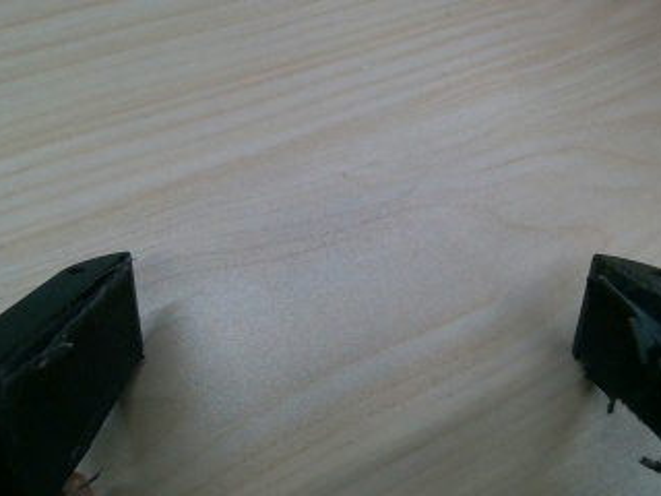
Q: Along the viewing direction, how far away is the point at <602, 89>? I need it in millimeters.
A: ~144 millimeters
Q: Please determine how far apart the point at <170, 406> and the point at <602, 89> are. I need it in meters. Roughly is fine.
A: ~0.16 meters
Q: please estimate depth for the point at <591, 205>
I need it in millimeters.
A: ~125 millimeters
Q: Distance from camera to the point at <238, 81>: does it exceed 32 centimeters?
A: No
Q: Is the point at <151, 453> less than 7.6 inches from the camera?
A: Yes
